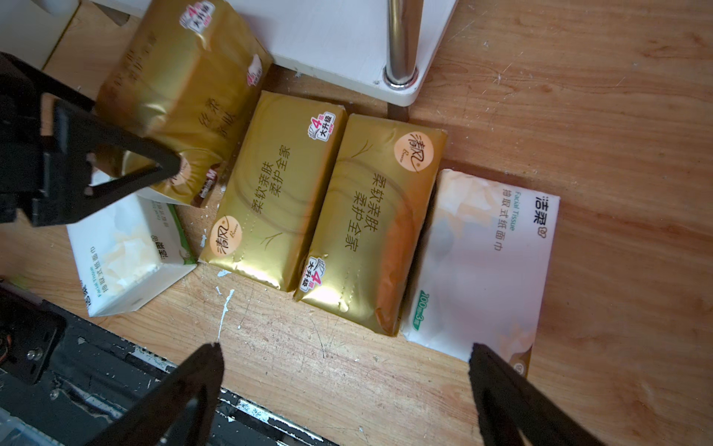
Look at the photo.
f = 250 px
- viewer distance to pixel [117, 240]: 0.248 m
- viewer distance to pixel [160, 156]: 0.206 m
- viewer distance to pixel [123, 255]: 0.244 m
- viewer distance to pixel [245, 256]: 0.203 m
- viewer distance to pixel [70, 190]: 0.163 m
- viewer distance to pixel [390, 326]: 0.181 m
